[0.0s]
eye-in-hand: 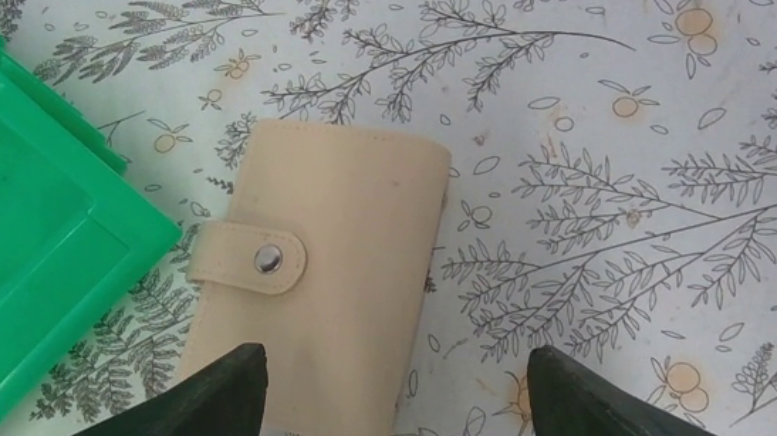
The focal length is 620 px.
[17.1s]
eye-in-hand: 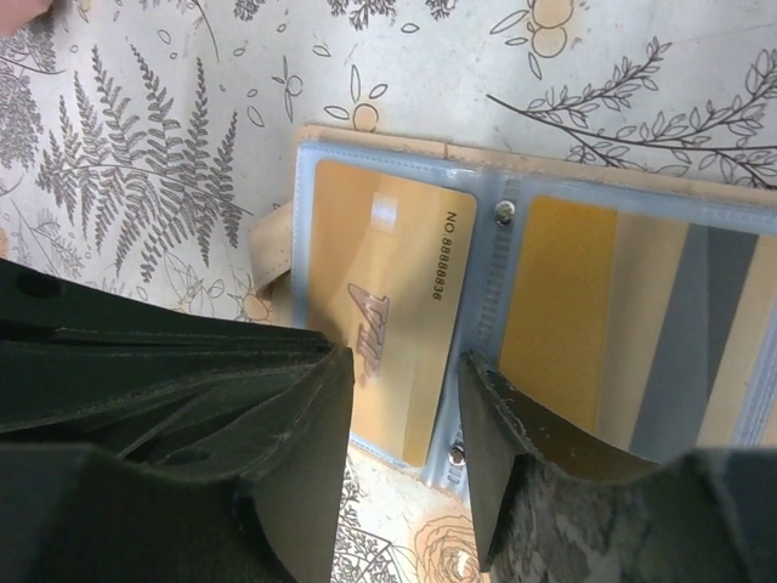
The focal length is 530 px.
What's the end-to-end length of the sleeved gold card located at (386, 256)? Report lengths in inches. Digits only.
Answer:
3.1
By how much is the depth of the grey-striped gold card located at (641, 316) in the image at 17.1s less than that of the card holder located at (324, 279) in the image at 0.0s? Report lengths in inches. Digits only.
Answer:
3.2
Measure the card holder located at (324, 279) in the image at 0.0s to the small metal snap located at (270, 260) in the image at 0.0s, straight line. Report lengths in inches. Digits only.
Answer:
0.7
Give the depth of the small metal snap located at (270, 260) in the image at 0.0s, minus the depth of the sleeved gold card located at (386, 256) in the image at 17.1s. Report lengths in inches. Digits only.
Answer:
1.8
